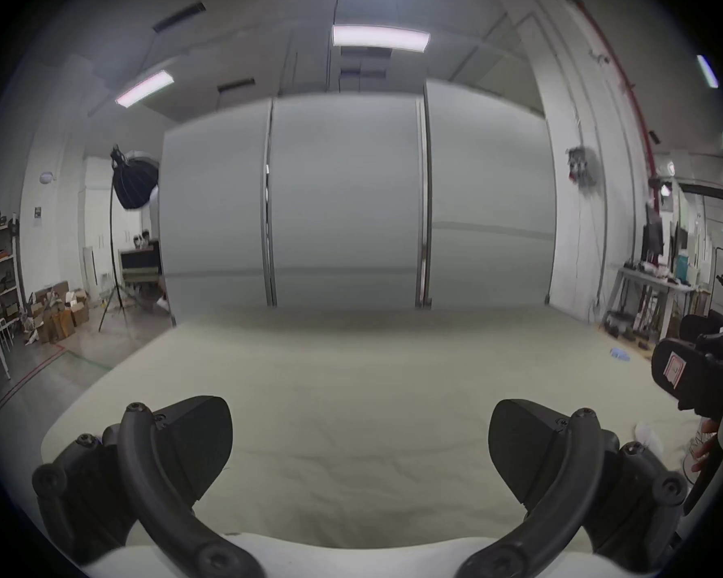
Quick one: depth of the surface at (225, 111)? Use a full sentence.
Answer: The z-distance from the camera to the surface at (225, 111) is 112.5 cm.
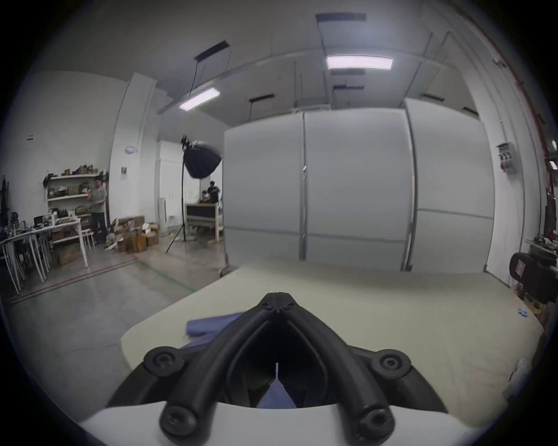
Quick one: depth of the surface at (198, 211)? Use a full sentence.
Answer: The z-distance from the camera to the surface at (198, 211) is 360.7 cm.
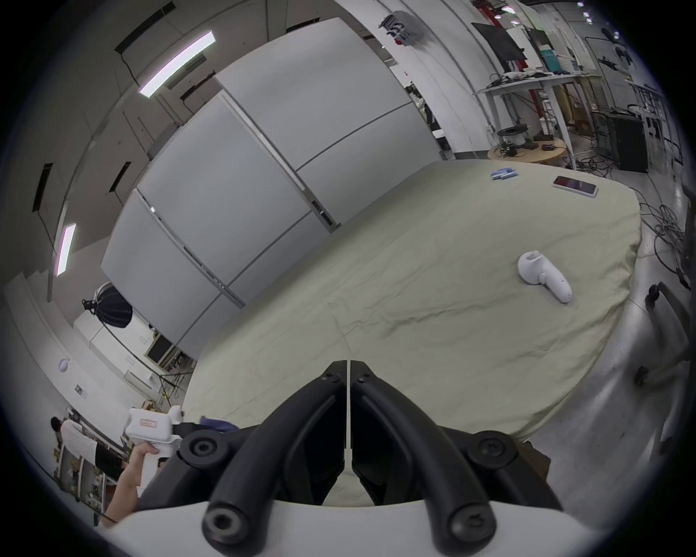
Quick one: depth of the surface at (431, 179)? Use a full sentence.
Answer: The z-distance from the camera to the surface at (431, 179) is 89.8 cm.
